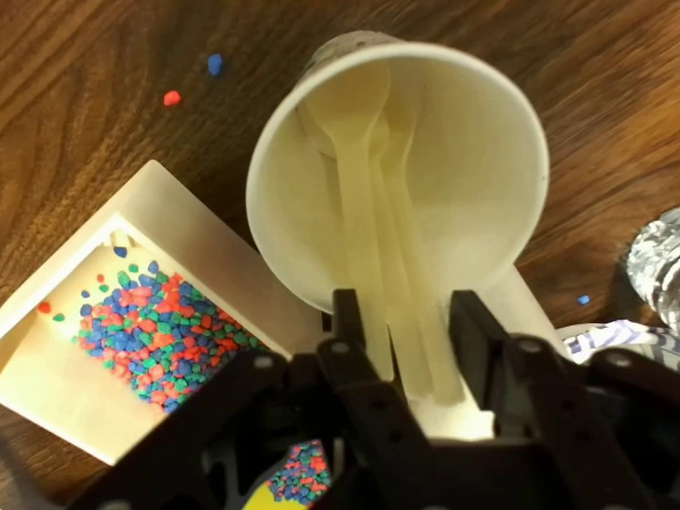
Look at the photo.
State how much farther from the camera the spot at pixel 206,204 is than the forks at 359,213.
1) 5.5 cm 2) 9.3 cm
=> 2)
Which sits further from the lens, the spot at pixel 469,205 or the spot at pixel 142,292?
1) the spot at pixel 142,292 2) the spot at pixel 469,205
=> 1)
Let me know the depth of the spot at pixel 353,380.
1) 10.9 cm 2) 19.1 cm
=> 1)
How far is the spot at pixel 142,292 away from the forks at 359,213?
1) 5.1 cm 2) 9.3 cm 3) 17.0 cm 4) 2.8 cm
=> 3)
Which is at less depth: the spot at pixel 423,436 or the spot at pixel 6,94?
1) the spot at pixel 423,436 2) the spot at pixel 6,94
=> 1)
